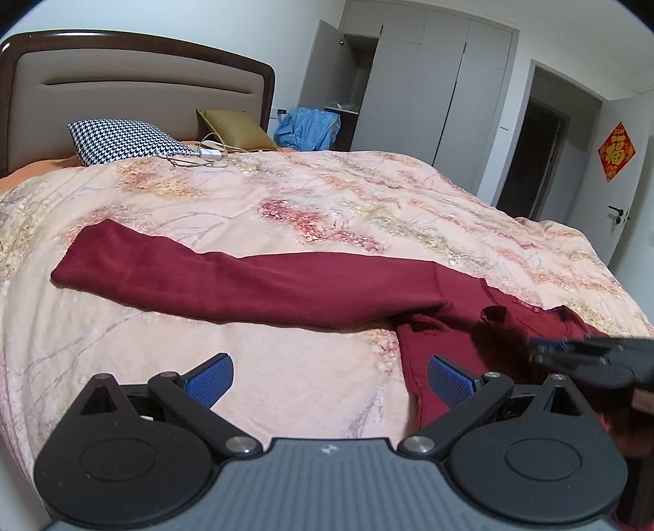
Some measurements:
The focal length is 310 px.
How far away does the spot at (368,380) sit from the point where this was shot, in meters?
0.229 m
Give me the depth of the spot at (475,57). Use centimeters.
198.7 cm
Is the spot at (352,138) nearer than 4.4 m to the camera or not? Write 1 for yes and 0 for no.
1
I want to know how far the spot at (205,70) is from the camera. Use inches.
49.2 in
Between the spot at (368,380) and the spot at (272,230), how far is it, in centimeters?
28.0 cm
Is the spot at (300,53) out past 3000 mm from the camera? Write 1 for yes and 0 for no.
0
